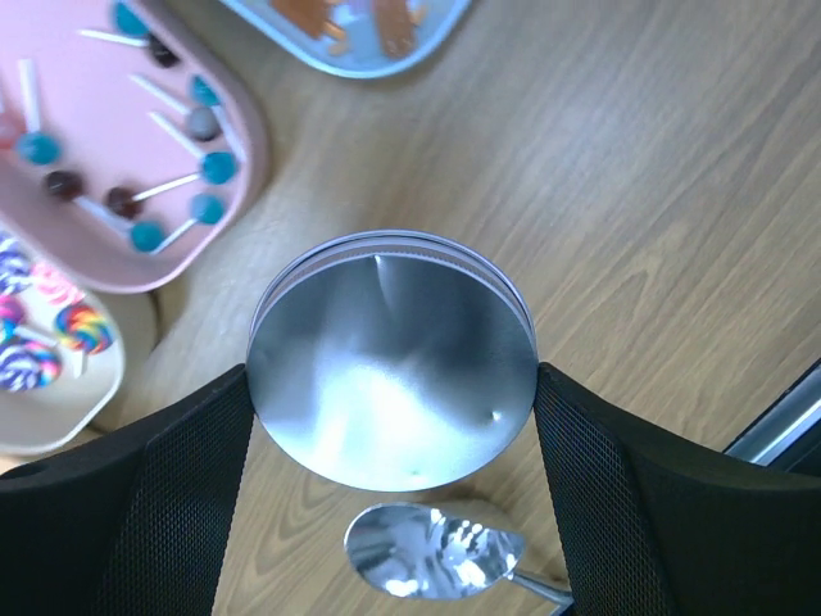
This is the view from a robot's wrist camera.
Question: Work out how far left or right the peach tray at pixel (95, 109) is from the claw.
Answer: Just about 13.1 cm left.

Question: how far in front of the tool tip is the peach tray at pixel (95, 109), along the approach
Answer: Roughly 12.6 cm ahead of the tips.

